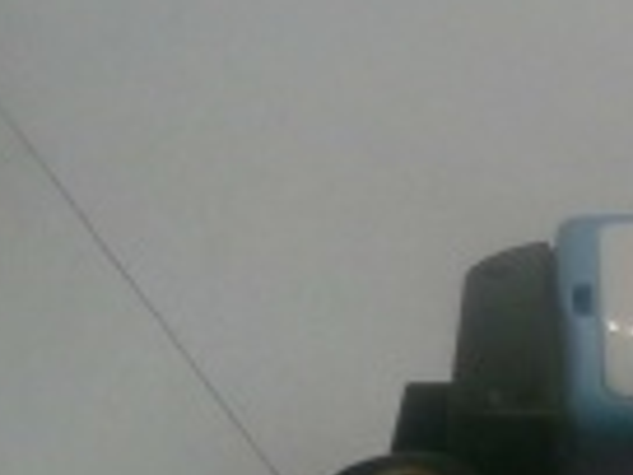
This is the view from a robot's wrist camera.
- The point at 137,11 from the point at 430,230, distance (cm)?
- approximately 9.3 cm
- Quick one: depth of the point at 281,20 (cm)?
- approximately 23.8 cm
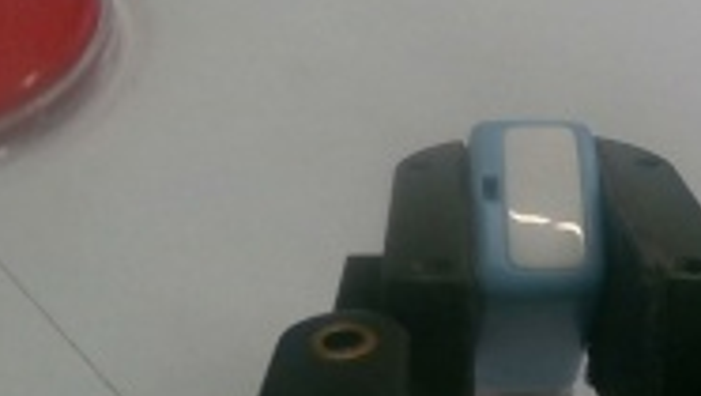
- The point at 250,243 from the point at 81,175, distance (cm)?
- approximately 4.8 cm
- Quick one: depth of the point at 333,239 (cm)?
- approximately 19.6 cm
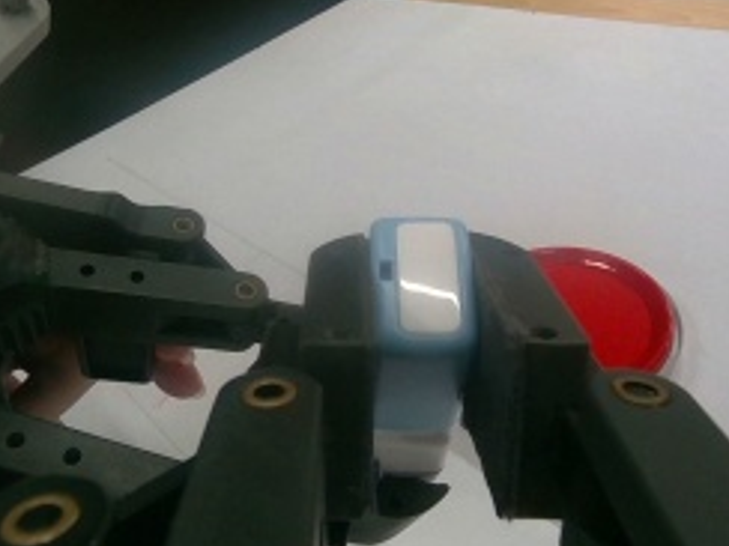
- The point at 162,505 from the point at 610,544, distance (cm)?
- approximately 4.4 cm
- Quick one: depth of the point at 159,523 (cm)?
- approximately 6.2 cm
